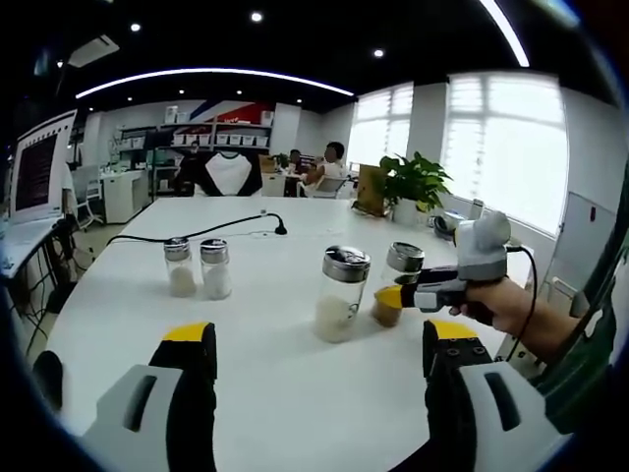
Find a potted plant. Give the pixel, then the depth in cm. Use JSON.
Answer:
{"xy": [411, 185], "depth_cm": 87.3}

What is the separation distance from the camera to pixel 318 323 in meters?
0.25

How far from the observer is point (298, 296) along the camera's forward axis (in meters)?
0.33

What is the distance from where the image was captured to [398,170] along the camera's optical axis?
89.5 centimetres

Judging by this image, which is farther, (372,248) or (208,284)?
(372,248)

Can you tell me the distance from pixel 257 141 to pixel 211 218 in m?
4.52

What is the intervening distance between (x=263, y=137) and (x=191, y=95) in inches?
92.28

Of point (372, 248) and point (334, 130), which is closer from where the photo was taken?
point (372, 248)

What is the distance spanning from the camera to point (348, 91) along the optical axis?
3.41 m

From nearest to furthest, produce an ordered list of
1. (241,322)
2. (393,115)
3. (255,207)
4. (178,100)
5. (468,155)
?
(241,322) → (255,207) → (468,155) → (393,115) → (178,100)

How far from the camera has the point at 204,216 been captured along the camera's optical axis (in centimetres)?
65.5

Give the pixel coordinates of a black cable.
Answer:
(197,234)

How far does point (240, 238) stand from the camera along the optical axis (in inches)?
20.83

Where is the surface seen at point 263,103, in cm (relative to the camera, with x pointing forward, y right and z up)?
(443.4, -149.8, 335.3)

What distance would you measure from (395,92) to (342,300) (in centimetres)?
383.6

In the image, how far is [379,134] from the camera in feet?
10.92

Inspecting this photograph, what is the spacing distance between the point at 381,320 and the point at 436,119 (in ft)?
9.53

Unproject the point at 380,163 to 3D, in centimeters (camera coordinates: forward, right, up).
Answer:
(101.0, 31.0, 36.5)

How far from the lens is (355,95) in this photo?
366.4 cm
